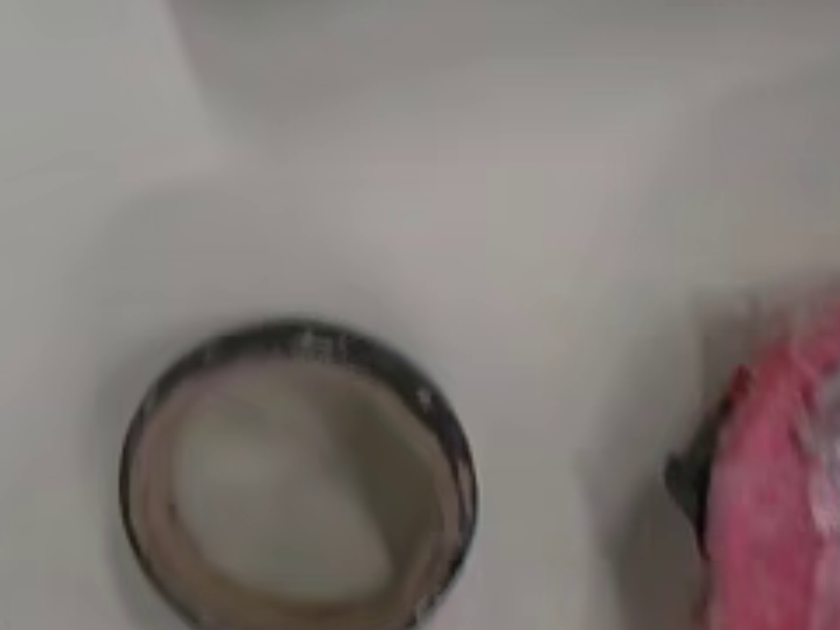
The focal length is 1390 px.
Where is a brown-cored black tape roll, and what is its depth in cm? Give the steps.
Pixel: (260, 624)
Opposite edges: (173, 365), (425, 618)
Size in the image = √((425 - 173)² + (618 - 365)²) = 357 px
Physical size ≈ 4.1 cm
Distance = focal length × physical size / size in the image = 1390 × 4.1 / 357 = 16.0 cm
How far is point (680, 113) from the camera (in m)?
0.146
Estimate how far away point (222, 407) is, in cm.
16.1
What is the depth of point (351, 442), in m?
0.161
